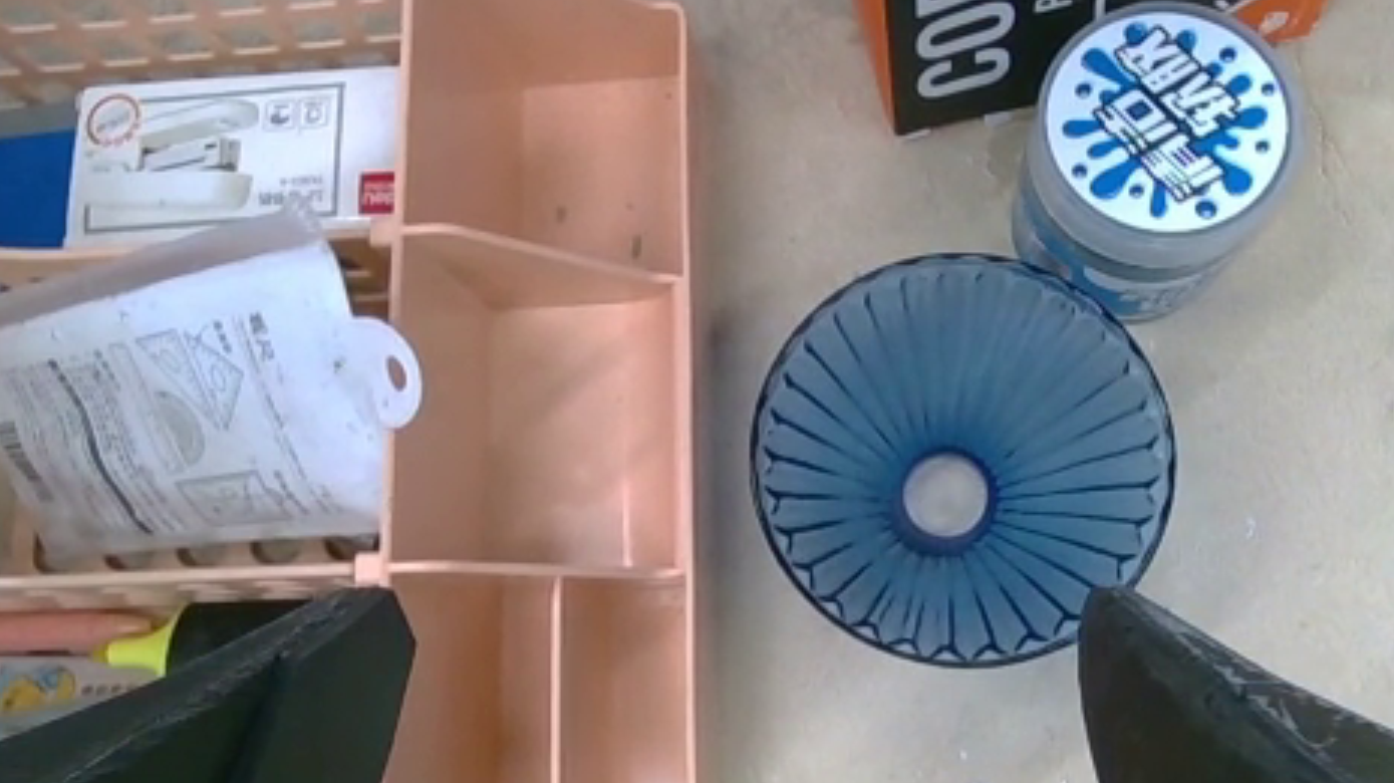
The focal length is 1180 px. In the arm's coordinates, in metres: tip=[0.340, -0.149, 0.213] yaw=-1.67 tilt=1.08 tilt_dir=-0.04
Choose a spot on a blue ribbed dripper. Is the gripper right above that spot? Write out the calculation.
Blue ribbed dripper: at (964, 462)
Where the gripper would land: (838, 672)
Error right in the picture ~ 0.038 m
Error up in the picture ~ 0.059 m
Picture right, in the arm's axes = (cos(yaw), sin(yaw)) = (cos(-1.67), sin(-1.67)) = (-0.099, -0.995)
Picture up, in the arm's axes = (-sin(yaw), cos(yaw)) = (0.995, -0.099)
Move = error right * picture right + error up * picture up = 0.038 * (-0.099, -0.995) + 0.059 * (0.995, -0.099) = (0.055, -0.044) m
New position = tip + move = (0.340, -0.149) + (0.055, -0.044) = (0.395, -0.193) m
Distance to move = sqrt(0.055**2 + (-0.044)**2) = 0.070 m
Lined up (within 0.02 m)? 0.070 >= 0.02, so no
